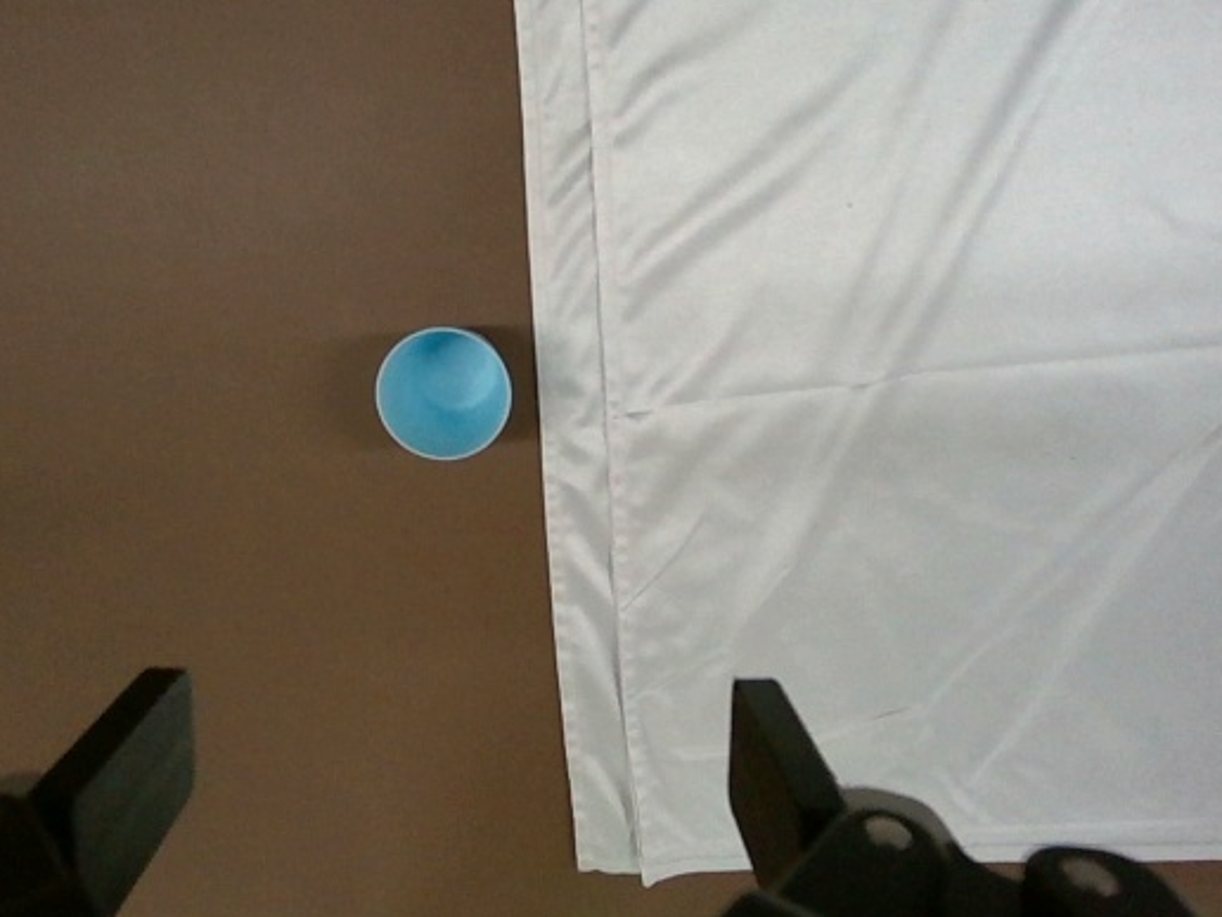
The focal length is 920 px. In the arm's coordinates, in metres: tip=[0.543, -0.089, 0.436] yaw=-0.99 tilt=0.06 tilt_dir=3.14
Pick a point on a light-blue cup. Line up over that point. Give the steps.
Light-blue cup: pixel (444, 385)
Spot straight below the gripper: (528, 375)
Gap right in the image ≈ -0.055 m
Gap up in the image ≈ -0.006 m
Image right, in the arm's axes = (cos(yaw), sin(yaw)) = (cos(-0.99), sin(-0.99)) = (0.549, -0.836)
Image up, in the arm's axes = (-sin(yaw), cos(yaw)) = (0.836, 0.549)
Move = gap right × image right + gap up × image up = -0.055 × (0.549, -0.836) + (-0.006) × (0.836, 0.549) = (-0.035, 0.043) m
Target = tip + move = (0.543, -0.089) + (-0.035, 0.043) = (0.508, -0.046) m
Distance to move = √((-0.035)² + 0.043²) = 0.055 m
Lined up before moving (within 0.02 m)? 0.055 ≥ 0.02, so no
